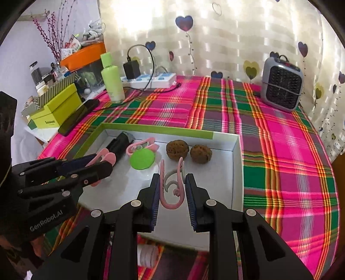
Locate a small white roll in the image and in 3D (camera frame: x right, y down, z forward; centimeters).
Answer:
(147, 256), at (-2.2, 10.5, 9.0)

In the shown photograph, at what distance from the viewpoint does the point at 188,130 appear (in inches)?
7.25

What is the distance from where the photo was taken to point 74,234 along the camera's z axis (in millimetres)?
43

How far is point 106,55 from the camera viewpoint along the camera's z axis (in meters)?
0.257

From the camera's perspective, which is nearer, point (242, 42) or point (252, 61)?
point (242, 42)

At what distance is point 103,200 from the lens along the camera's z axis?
0.159 metres

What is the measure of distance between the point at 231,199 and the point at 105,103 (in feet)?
1.350

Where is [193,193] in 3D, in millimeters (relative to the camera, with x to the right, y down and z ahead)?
(15, 34, 88)

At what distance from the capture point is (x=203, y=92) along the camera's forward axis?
334 millimetres

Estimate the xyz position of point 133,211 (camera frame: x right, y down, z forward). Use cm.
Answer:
(-2.2, 4.0, 6.9)

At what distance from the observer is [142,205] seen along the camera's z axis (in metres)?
0.075

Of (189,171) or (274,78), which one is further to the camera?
(274,78)

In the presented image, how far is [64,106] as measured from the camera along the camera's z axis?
1.104 ft

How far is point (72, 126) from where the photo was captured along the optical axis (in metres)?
0.295

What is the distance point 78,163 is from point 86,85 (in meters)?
0.531

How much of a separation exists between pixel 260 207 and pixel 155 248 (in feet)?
0.433

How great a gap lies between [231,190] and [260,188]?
44 mm

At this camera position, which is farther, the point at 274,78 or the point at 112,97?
the point at 112,97
